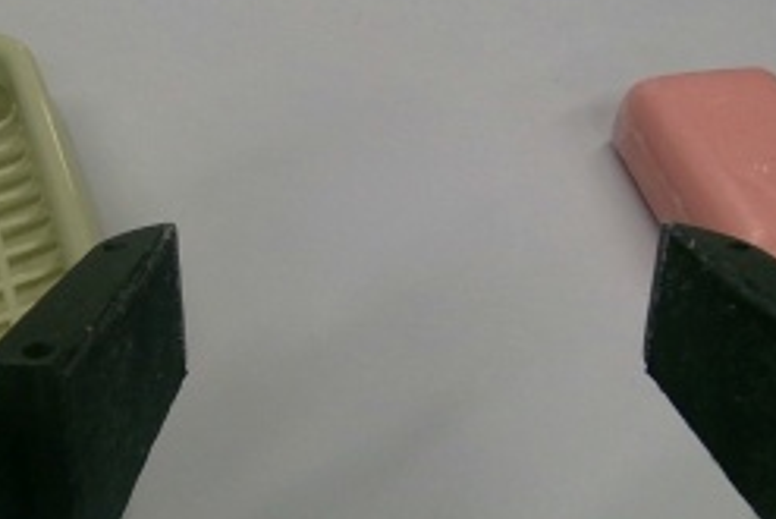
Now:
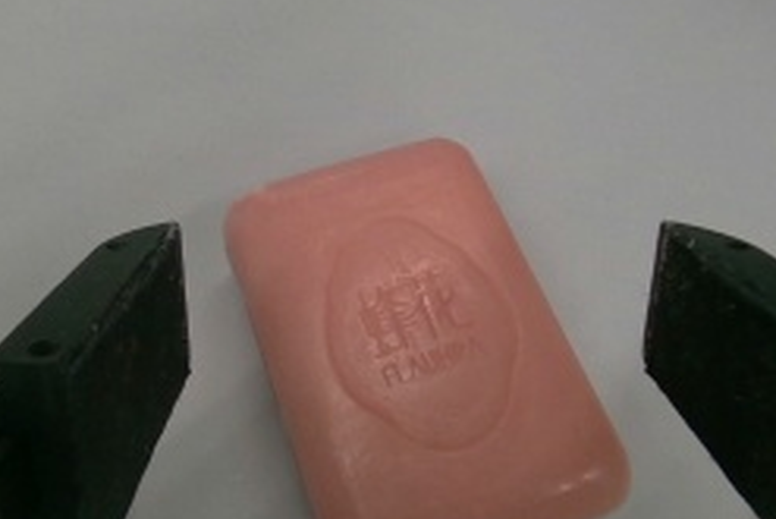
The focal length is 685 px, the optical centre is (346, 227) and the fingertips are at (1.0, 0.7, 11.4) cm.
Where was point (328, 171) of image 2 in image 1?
[696, 76]
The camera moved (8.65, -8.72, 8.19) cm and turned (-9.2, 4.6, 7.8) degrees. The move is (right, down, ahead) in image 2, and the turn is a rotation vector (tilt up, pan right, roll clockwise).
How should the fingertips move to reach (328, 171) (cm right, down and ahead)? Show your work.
Match in image 1: (696, 76)
Lens distortion: small
With the camera's turn undone = (696, 76) rotated by (9.2, -4.6, -7.8) degrees = (615, -81)
Disparity in x = 615 - 328 = 287 px
Pixels from centre = 615 - 346 = 269 px
Depth = (focal length * move right - pixels from centre * move ahead) / disparity = (685 * 8.65 - 269 * 8.19) / 287 = (5925.25 - 2203.11) / 287 = 3722.14 / 287 = 13.0 cm
Right of the camera = (x - centre x) * depth / focal length = (328 - 346) * 13.0 / 685 = -0.3 cm
Down from the camera = (y - centre y) * depth / focal length = (171 - 227) * 13.0 / 685 = -1.1 cm
From the fingertips = (right, down, depth) - fingertips = (-0.3, -1.1, 13.0) - (1.0, 0.7, 11.4) = (-1.3, -1.8, 1.6) cm
Between the fingers? no
